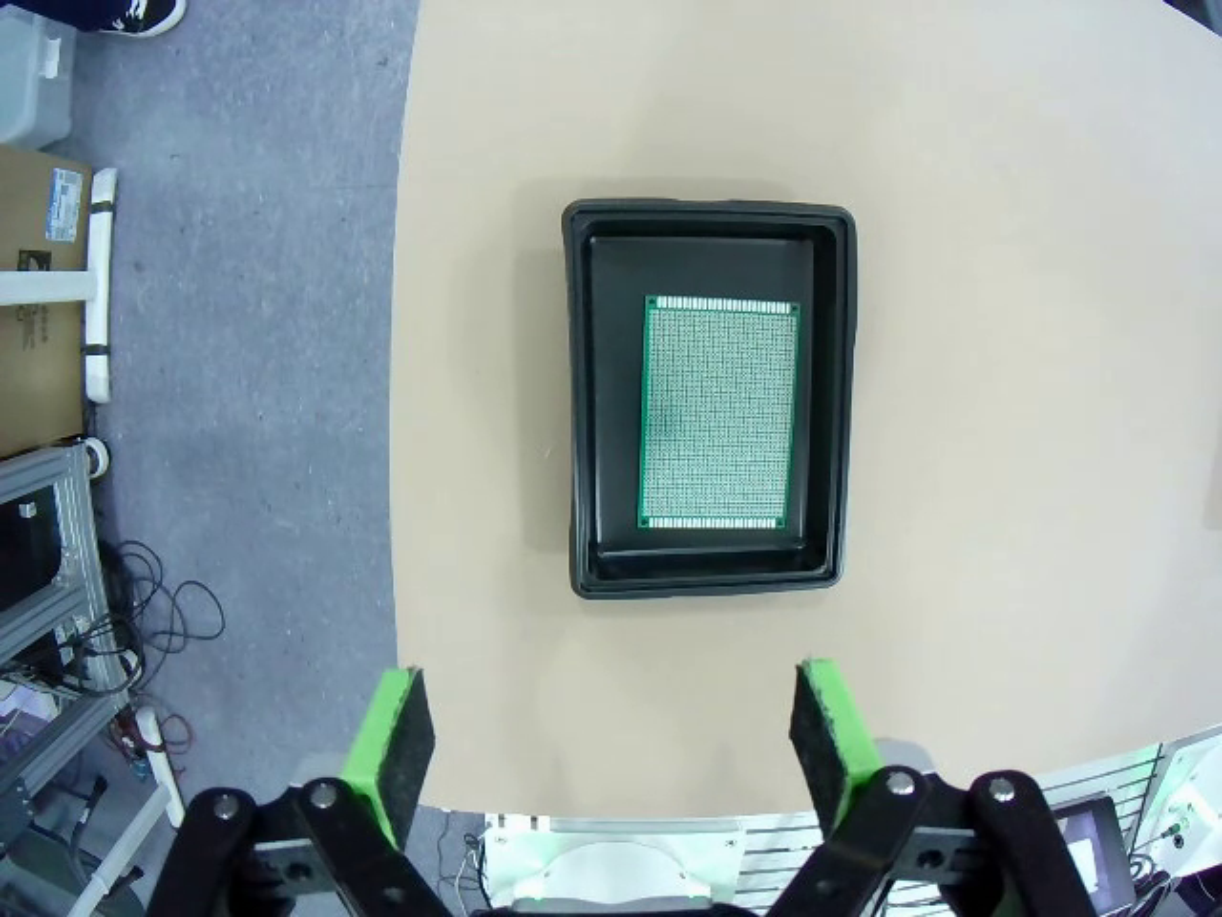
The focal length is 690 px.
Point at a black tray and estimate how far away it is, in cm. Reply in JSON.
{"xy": [631, 249], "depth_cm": 32.7}
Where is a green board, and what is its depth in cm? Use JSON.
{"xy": [718, 381], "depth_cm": 34.4}
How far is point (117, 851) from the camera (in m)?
1.115
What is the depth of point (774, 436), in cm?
35.1
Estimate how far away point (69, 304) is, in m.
1.063
